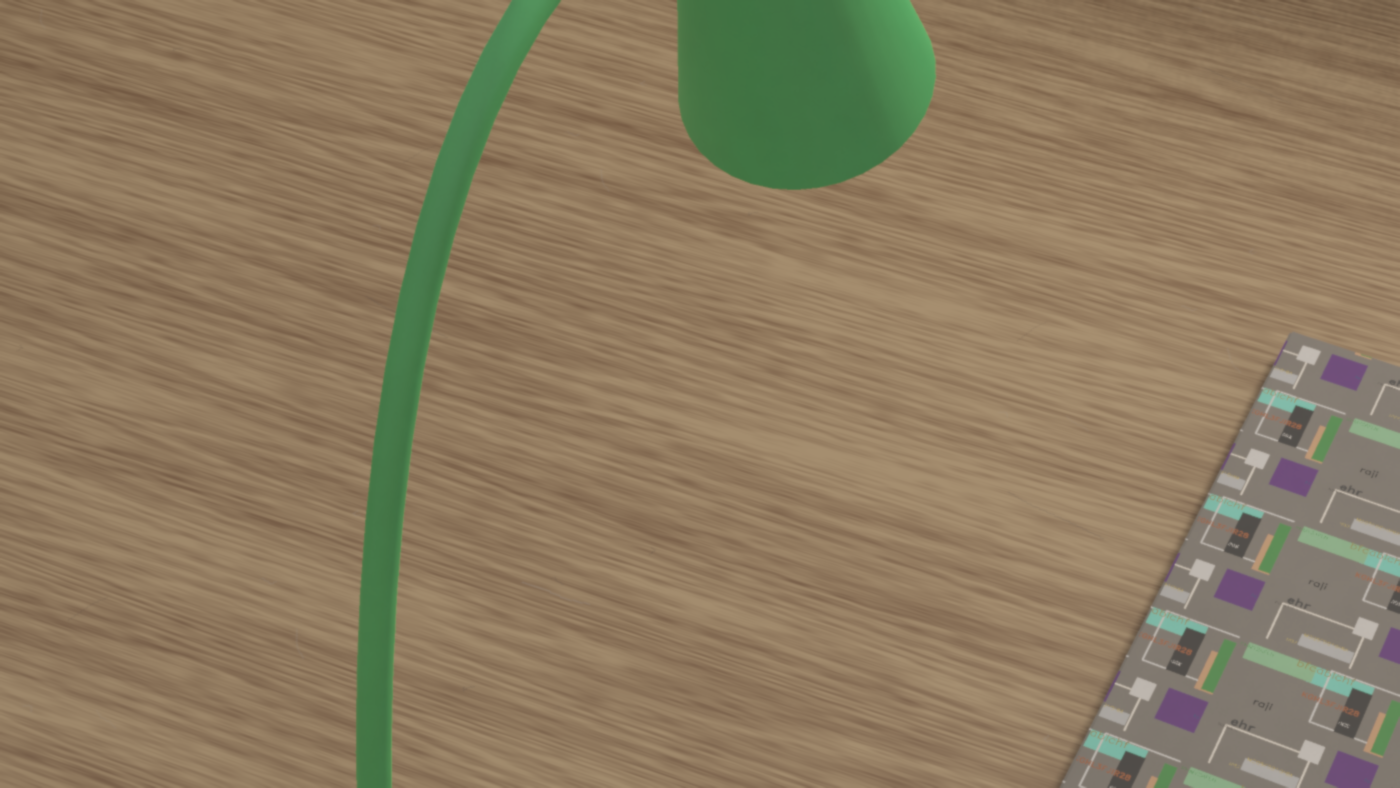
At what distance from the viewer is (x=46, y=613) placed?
1071 millimetres

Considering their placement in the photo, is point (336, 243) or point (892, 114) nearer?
point (892, 114)

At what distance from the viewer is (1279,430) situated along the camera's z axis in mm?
1122

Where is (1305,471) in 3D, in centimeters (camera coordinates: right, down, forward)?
(22.4, 2.9, 110.7)

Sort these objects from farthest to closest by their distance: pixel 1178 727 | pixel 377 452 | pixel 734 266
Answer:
pixel 734 266, pixel 1178 727, pixel 377 452

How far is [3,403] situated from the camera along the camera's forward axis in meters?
1.14

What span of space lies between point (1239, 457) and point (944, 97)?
0.24 metres

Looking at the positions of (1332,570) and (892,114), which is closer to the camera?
(892,114)

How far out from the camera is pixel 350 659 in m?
1.06

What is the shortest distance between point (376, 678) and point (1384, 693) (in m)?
0.41

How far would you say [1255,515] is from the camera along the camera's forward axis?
1092mm

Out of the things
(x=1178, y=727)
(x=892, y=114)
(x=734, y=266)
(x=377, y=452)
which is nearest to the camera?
(x=377, y=452)

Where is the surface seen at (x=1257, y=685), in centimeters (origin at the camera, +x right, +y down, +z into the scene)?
(19.3, 10.1, 103.7)

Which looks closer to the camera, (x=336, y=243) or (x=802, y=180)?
(x=802, y=180)

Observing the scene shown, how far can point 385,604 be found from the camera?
2.500 ft

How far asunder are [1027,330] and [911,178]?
0.10m

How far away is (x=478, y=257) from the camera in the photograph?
120.2cm

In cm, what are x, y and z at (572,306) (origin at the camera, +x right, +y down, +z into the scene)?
(-5.0, -3.5, 118.3)

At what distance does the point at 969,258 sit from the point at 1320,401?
6.15 inches

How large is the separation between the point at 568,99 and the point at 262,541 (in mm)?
271

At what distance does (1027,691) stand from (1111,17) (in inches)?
15.02

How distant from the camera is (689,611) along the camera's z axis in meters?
1.07

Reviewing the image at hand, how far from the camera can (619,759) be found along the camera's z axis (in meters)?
1.03
